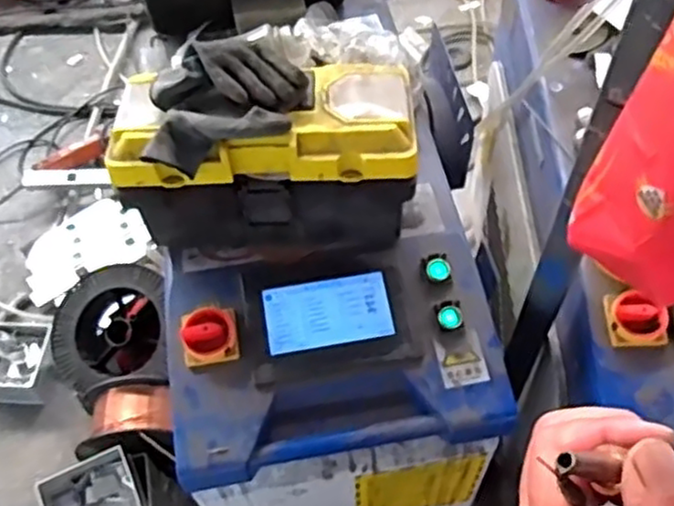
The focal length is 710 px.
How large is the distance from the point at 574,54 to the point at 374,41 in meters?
0.32

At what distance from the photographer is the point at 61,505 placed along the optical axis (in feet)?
4.09

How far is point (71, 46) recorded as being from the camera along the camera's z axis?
2.24 m

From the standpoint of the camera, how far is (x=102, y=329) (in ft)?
5.06

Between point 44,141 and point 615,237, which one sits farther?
point 44,141

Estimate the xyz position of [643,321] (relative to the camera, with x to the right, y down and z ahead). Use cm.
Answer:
(37.0, 8.2, 85.3)

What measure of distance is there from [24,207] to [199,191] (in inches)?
47.30

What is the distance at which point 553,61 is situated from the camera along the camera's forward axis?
1.11m

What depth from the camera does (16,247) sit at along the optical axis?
1797mm

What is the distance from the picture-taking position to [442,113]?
1352 millimetres

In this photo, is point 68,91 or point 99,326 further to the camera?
point 68,91

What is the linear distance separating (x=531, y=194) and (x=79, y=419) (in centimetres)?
107.7

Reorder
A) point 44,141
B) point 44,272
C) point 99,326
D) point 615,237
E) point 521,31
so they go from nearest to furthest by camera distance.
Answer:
point 615,237
point 521,31
point 99,326
point 44,272
point 44,141

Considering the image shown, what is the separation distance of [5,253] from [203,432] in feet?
3.95

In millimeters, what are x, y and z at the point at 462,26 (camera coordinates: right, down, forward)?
(393, -707, 2212)

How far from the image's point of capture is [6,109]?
6.865ft

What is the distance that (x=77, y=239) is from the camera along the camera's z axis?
5.844ft

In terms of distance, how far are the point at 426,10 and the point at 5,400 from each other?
1.69m

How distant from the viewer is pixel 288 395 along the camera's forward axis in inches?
33.82

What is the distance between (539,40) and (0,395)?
1300 millimetres

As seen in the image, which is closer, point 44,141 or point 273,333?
point 273,333

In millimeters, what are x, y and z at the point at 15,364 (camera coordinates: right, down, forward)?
(-708, 246, 1555)

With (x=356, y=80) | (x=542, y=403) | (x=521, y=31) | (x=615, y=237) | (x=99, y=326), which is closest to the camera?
(x=615, y=237)
